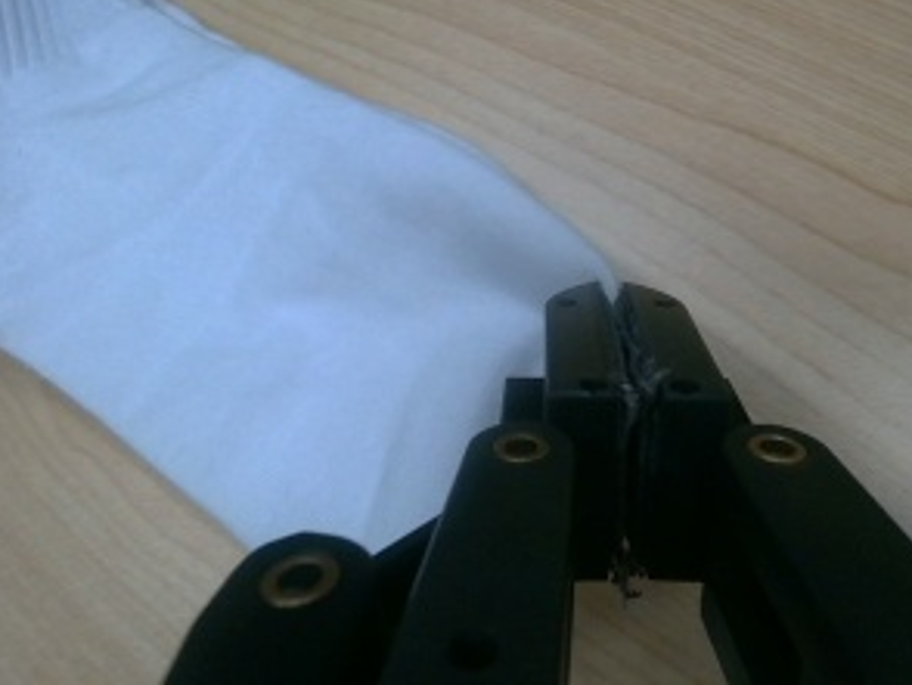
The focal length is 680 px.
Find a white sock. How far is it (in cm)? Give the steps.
Pixel: (252, 258)
Endpoints: (60, 385), (281, 70)
Size in pixels = sqrt((281 - 60)^2 + (385 - 70)^2) = 385 px
Real size: about 8.8 cm
Distance = focal length * real size / size in pixels = 680 * 8.8 / 385 = 15.5 cm
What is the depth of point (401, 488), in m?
0.115
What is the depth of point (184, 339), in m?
0.142
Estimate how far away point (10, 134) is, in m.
0.172
